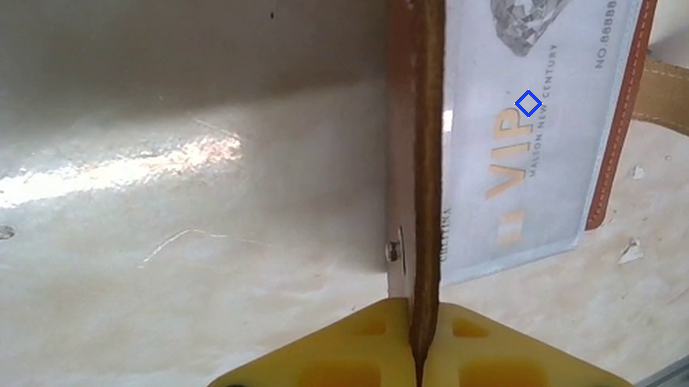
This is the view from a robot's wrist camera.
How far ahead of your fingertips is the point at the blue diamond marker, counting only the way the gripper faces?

5.9 cm.

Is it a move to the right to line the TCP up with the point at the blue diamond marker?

Yes.

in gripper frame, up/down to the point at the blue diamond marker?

1.8 cm up.

